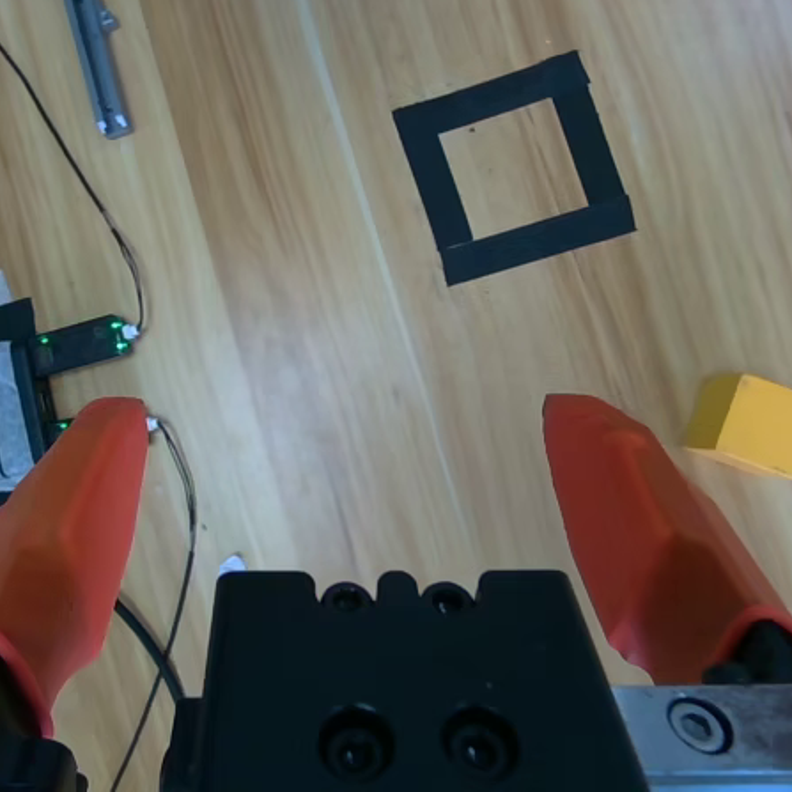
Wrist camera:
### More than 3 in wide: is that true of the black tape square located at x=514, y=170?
Yes

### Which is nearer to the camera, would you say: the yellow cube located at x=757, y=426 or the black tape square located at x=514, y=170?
yellow cube

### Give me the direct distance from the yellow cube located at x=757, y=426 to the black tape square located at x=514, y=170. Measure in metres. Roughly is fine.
0.17

